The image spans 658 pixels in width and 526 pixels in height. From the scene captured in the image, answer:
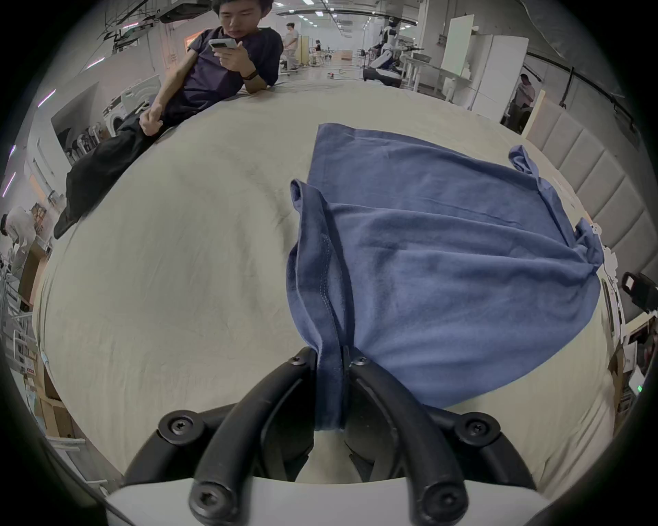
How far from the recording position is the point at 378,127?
1.019 feet
